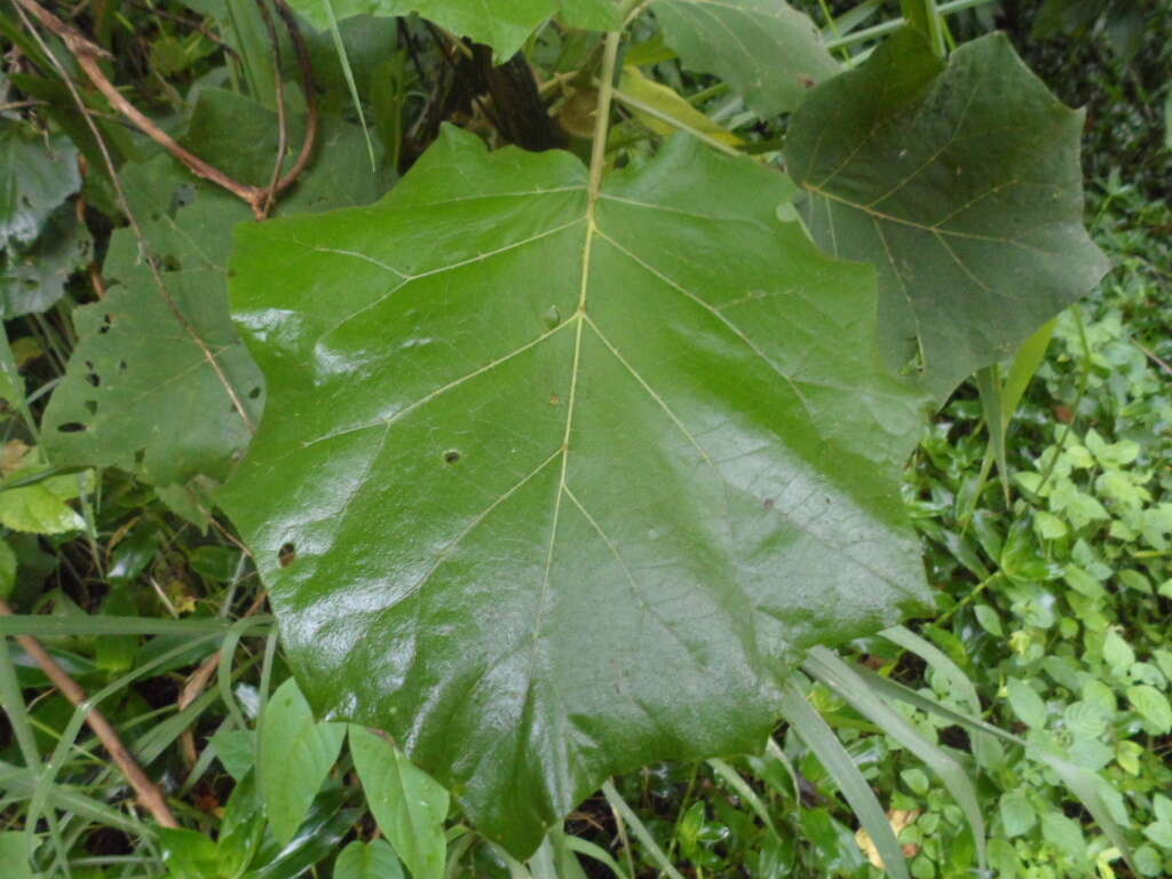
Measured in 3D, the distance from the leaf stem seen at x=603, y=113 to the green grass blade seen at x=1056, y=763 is 40.0 centimetres.
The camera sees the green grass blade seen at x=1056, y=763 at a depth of 49.5 centimetres.
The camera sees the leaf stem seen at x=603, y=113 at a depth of 32.9 centimetres.
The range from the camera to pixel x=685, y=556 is 28.2 centimetres.
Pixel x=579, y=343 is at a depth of 30.5 centimetres.
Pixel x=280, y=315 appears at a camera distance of 29.1 centimetres.
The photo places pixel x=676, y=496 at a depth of 28.9 centimetres.
